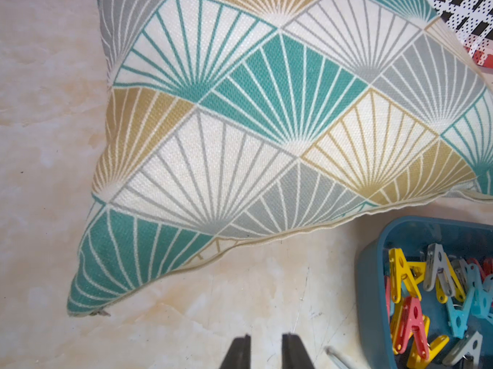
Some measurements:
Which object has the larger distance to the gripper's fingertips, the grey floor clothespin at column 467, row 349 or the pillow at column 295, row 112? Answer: the grey floor clothespin
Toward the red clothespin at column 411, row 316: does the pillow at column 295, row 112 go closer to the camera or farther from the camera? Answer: farther
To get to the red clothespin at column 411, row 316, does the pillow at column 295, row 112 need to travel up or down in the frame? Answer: down
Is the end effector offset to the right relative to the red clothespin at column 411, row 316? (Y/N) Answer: N
